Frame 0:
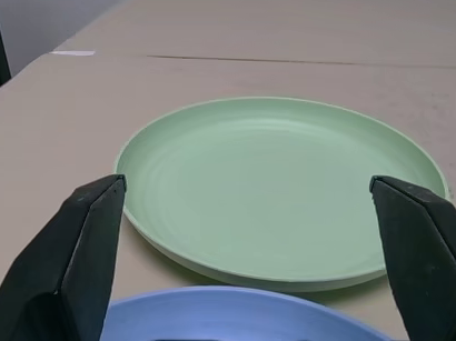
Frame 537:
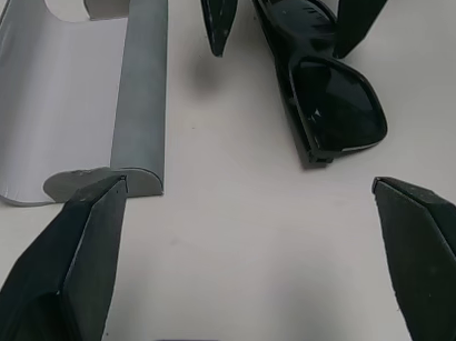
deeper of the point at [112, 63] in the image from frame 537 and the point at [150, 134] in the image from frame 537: the point at [112, 63] in the image from frame 537
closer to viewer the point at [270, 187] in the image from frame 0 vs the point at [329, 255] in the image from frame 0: the point at [329, 255] in the image from frame 0
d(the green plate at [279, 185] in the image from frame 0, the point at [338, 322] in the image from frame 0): 117 millimeters
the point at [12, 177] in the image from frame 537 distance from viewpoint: 217 millimeters
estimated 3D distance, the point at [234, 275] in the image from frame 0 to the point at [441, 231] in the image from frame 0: 113 millimeters
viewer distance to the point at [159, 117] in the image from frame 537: 230 millimeters
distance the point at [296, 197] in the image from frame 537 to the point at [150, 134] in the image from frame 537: 78 millimeters
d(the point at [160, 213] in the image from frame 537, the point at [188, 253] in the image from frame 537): 26 millimeters
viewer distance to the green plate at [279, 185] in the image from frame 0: 270 millimeters
